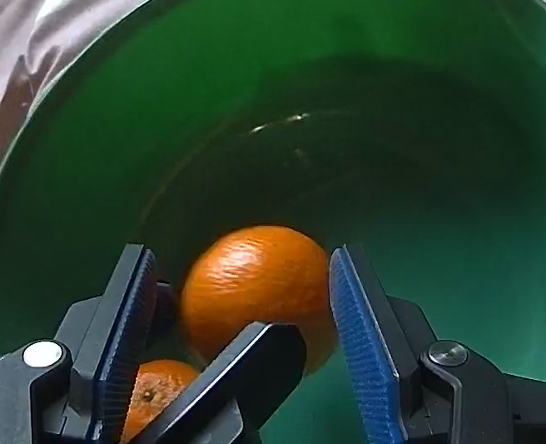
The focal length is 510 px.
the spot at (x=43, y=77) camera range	11 inches
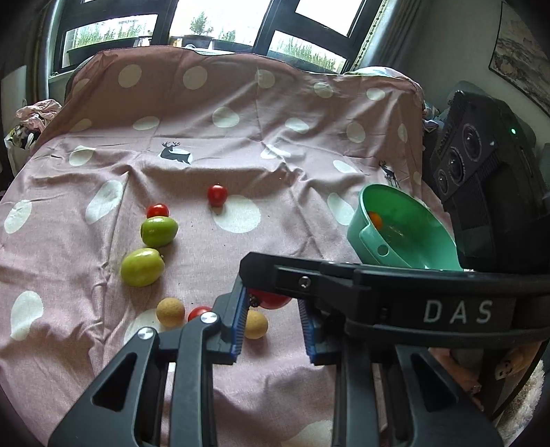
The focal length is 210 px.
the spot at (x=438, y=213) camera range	22 inches
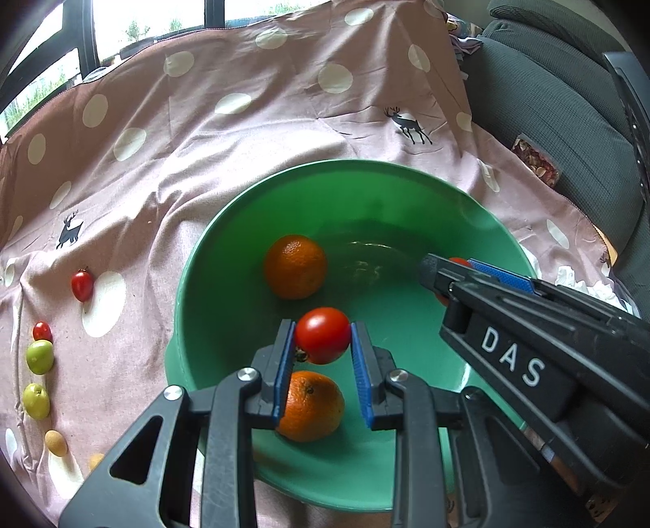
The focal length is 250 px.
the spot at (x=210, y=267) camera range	5 inches
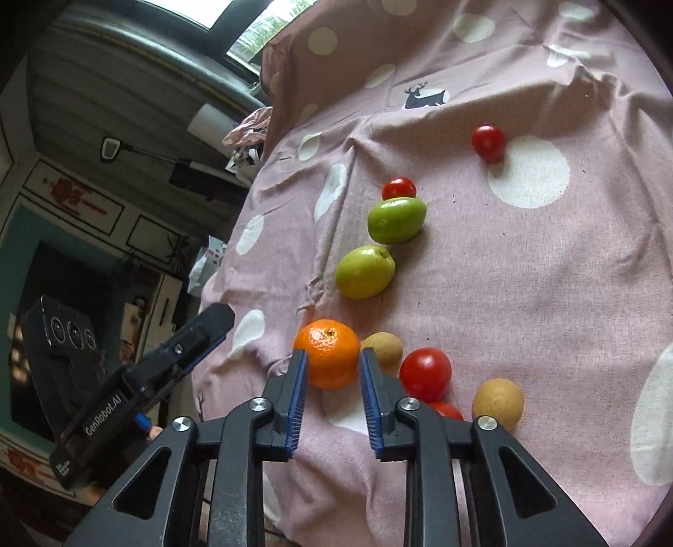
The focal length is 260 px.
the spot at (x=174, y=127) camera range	39 inches
